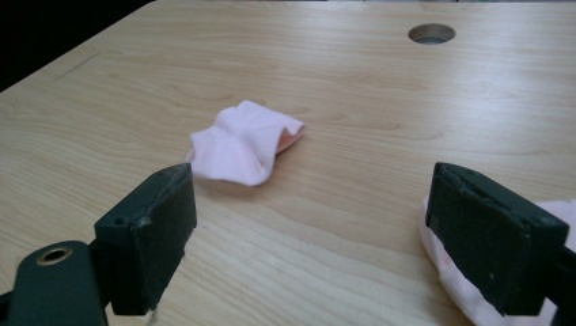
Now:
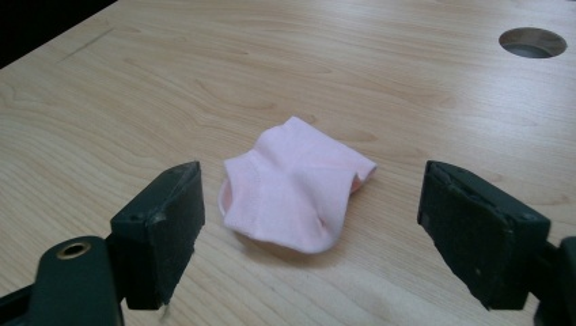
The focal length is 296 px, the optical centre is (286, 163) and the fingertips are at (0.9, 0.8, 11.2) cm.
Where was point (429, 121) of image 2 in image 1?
[351, 94]
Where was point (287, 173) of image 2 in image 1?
[236, 135]
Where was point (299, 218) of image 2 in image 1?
[244, 162]
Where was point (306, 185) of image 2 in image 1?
[249, 140]
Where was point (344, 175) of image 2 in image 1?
[276, 129]
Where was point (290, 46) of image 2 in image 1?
[246, 53]
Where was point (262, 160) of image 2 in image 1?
[219, 130]
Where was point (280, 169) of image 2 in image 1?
[231, 133]
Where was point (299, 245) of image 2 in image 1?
[244, 180]
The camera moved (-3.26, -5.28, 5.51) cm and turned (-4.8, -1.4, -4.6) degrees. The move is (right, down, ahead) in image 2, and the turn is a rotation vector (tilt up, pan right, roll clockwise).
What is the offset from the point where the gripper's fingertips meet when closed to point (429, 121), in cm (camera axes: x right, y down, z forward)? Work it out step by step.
Match in image 1: (351, 94)
Lens distortion: small
Corrected for the turn = (351, 94) rotated by (4.8, 1.4, 4.6) degrees = (367, 73)
Parallax in x = 367 - 429 = -62 px
Pixels from centre = 367 - 286 = 81 px
Depth = (focal length * move right - pixels from centre * move ahead) / parallax = (296 * (-3.26) - 81 * 5.51) / (-62) = (-964.96 - 446.31) / (-62) = -1411.27 / (-62) = 22.8 cm
Right of the camera ~ 11.1 cm
Down from the camera ~ -3.3 cm
From the fingertips = (right, down, depth) - fingertips = (11.1, -3.3, 22.8) - (0.9, 0.8, 11.2) = (10.2, -4.1, 11.6) cm
Would the fingertips close on that exact spot? no
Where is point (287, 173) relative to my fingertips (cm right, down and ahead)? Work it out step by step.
Match in image 1: (236, 135)
Lens distortion: small
Corrected for the turn = (236, 135) rotated by (4.8, 1.4, 4.6) degrees = (246, 106)
Parallax in y = 106 - 173 = -67 px
Pixels from centre = 106 - 163 = -57 px
Depth = (focal length * move down - pixels from centre * move ahead) / parallax = (296 * (-5.28) - (-57) * 5.51) / (-67) = (-1562.88 - (-314.07)) / (-67) = -1248.81 / (-67) = 18.6 cm
Right of the camera = (x - centre x) * depth / focal length = (287 - 286) * 18.6 / 296 = 0.1 cm
Down from the camera = (y - centre y) * depth / focal length = (173 - 163) * 18.6 / 296 = 0.6 cm
From the fingertips = (right, down, depth) - fingertips = (0.1, 0.6, 18.6) - (0.9, 0.8, 11.2) = (-0.8, -0.2, 7.4) cm
Would the fingertips close on that exact spot? no
